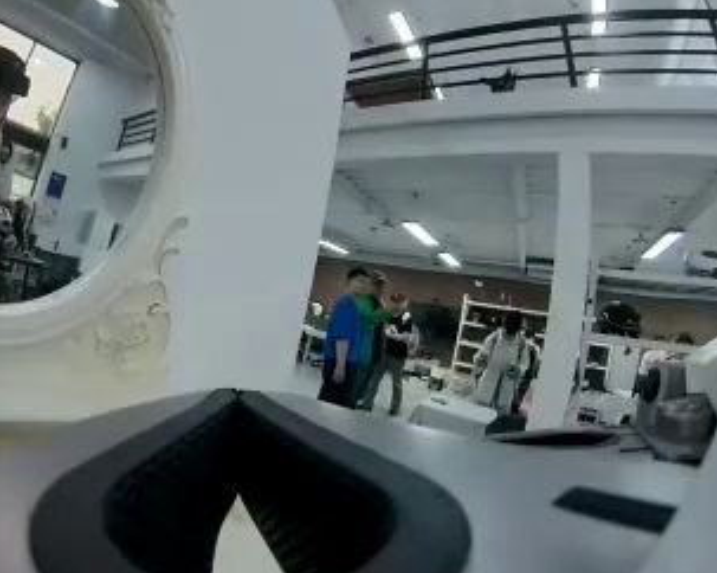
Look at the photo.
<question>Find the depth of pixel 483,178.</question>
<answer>Approx. 140 inches</answer>
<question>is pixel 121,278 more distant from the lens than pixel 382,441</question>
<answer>Yes</answer>
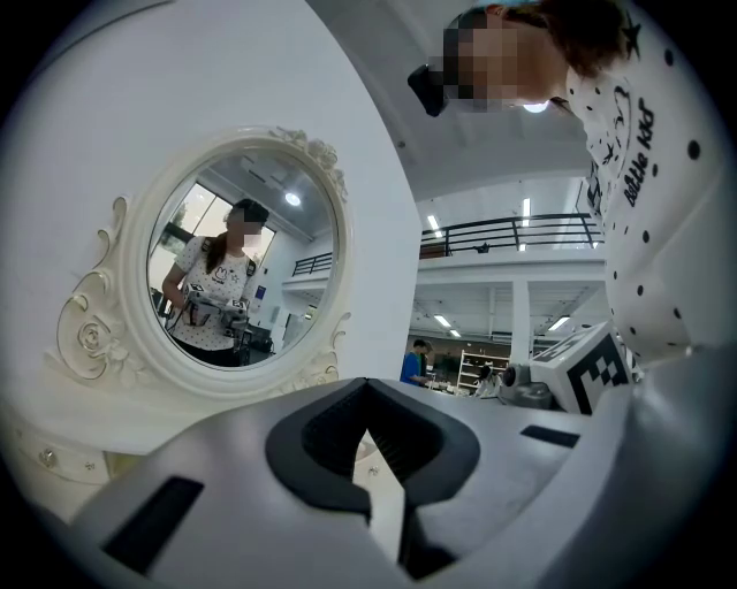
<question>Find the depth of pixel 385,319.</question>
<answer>Approx. 30 inches</answer>
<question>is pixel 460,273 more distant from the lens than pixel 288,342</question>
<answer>Yes</answer>
